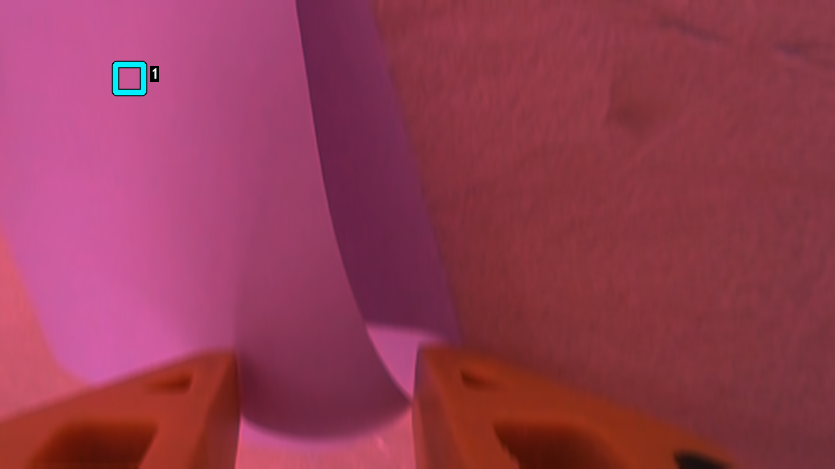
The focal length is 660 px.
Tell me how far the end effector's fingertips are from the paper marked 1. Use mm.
~55 mm
